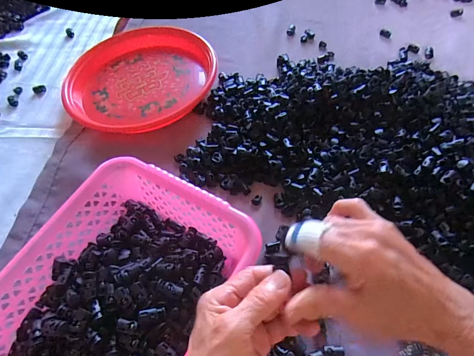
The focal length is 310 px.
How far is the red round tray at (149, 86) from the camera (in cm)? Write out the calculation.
Endpoints: (64, 79), (215, 79)
True span: about 26.6 cm
Span in the image = 215 - 64 = 151 px
Depth = focal length * true span / span in the image = 310 * 26.6 / 151 = 54.6 cm
